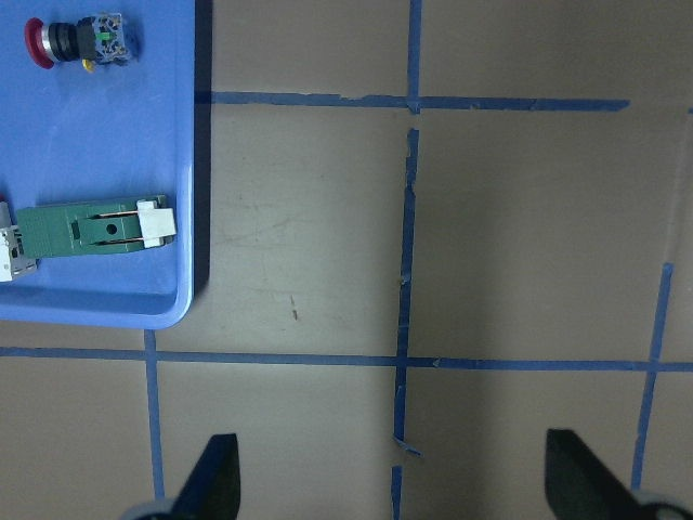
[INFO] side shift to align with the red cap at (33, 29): Left 0.262 m.
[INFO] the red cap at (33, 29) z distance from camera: 0.391 m.
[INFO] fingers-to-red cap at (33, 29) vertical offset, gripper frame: Up 0.212 m.
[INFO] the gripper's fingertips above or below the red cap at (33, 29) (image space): Below.
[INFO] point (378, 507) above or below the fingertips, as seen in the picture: Below.
